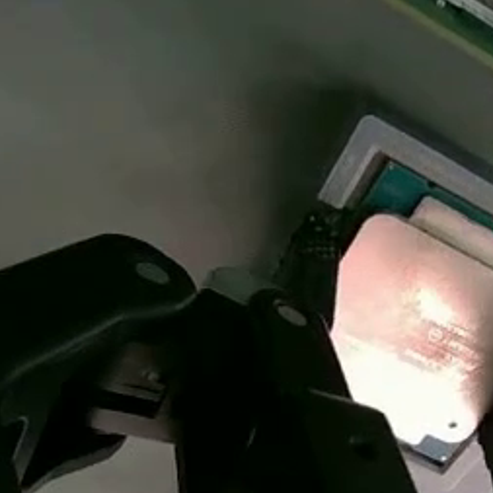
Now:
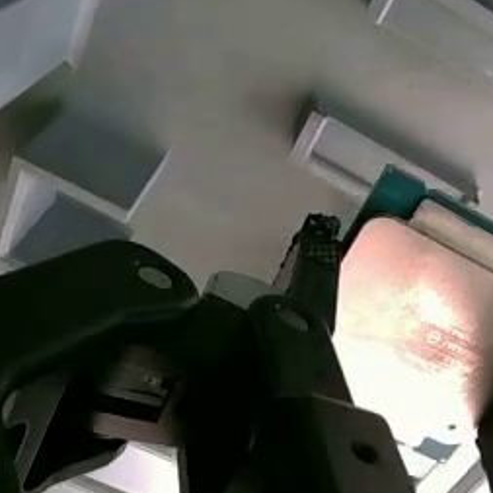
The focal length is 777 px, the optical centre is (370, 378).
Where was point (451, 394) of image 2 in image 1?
moved
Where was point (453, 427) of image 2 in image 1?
moved
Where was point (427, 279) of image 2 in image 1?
moved
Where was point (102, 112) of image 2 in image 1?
out of view
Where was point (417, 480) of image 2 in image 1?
out of view
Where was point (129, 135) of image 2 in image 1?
out of view
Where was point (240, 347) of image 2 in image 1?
on the gripper
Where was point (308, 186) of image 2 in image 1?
hidden
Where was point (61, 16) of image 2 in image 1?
out of view
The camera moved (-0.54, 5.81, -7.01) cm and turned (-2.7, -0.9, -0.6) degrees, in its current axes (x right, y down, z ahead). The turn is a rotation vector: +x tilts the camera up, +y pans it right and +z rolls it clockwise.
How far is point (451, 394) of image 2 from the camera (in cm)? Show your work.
Same point in image 1: it moved, so can't triangulate
Depth ≈ 15.3 cm
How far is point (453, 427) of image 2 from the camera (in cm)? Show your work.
Same point in image 1: it moved, so can't triangulate
Depth ≈ 15.8 cm
